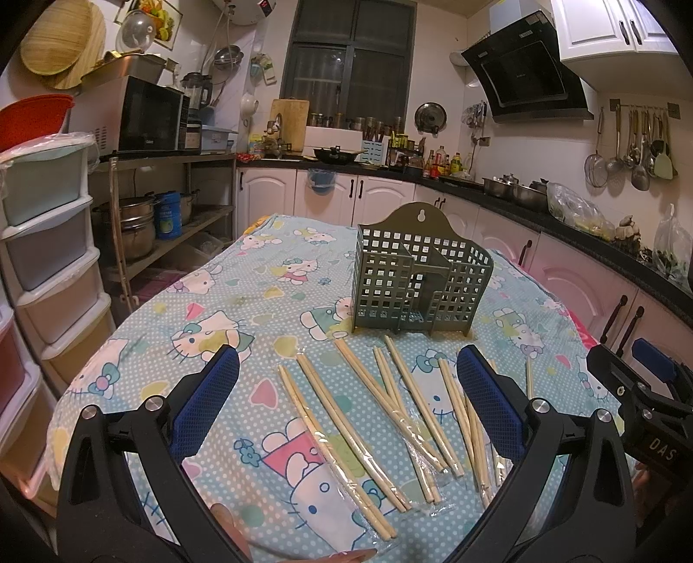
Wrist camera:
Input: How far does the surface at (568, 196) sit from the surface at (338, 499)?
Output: Around 87.6 cm
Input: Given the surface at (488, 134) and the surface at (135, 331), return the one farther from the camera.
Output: The surface at (488, 134)
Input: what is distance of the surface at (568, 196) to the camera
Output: Around 55.9 cm
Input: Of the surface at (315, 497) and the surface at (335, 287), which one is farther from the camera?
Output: The surface at (335, 287)
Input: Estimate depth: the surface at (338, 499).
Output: Around 14.1 cm
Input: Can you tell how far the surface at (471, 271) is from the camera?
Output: Around 31.9 cm
